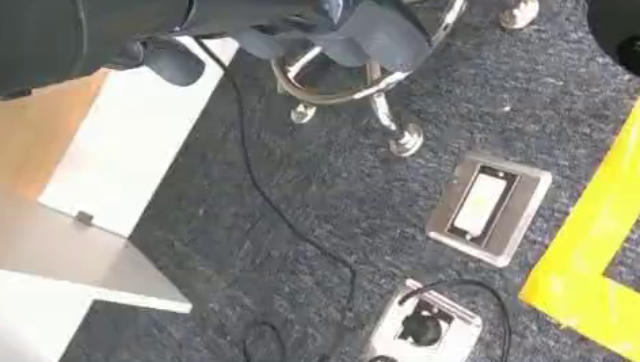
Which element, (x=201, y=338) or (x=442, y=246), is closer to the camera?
(x=442, y=246)

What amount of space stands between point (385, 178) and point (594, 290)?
30.4cm

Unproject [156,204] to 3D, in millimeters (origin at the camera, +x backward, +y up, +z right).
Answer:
(-1108, -45, -318)

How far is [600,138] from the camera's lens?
2.140 ft

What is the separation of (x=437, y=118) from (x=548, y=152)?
163mm

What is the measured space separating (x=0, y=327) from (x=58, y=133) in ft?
1.22

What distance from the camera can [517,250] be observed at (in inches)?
25.78

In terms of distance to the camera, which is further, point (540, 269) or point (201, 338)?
point (201, 338)

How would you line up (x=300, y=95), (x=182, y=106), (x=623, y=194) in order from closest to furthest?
(x=623, y=194) < (x=300, y=95) < (x=182, y=106)

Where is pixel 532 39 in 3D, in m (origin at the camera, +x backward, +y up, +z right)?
(-0.758, 0.173, 0.261)

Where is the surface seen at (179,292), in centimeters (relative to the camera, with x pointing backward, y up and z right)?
(-96.6, -19.0, -24.0)

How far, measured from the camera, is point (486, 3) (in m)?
0.83

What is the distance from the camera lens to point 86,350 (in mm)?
1050

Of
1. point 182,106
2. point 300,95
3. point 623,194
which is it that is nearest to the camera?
point 623,194

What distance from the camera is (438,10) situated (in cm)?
87.3

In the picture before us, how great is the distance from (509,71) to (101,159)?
0.71 metres

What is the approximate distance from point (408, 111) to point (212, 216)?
0.38 meters

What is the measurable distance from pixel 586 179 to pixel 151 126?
2.496 feet

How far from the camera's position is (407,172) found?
789mm

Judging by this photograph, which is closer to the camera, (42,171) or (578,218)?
(578,218)

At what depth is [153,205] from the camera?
1.11 meters

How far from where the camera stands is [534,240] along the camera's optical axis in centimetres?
64.9

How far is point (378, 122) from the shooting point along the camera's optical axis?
0.86 m
